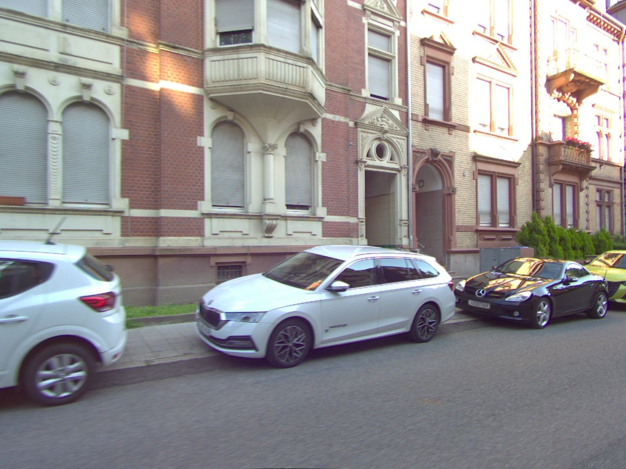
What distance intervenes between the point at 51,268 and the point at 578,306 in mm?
10054

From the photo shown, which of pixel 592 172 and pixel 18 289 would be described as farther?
pixel 592 172

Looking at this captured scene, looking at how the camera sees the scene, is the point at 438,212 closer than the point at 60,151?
No

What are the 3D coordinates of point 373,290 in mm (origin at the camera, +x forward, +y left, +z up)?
(5894, -914, -809)

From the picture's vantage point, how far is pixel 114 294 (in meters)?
4.18

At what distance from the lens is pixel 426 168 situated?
51.4 ft

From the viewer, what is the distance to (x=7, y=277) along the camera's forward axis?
346 cm

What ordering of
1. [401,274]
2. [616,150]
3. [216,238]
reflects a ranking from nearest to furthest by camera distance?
[401,274], [216,238], [616,150]

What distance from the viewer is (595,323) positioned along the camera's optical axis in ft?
25.7

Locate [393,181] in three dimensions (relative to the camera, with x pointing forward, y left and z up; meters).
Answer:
(13.56, -2.78, 1.76)

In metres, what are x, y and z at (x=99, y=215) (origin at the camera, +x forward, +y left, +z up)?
(8.30, 4.75, 0.41)

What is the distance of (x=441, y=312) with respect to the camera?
690 centimetres

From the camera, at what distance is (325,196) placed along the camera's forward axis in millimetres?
11442

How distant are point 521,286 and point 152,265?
7.96m

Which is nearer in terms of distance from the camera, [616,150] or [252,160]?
[252,160]

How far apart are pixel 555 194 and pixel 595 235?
7.99ft

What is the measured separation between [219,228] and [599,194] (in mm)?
21892

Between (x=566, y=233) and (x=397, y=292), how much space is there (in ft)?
47.0

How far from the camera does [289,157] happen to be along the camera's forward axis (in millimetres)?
11009

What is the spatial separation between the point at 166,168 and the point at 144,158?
538 mm

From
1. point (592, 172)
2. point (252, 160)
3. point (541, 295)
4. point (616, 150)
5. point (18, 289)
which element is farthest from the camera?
point (616, 150)

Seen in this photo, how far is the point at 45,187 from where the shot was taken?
7930mm

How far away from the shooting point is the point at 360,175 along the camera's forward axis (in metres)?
12.5
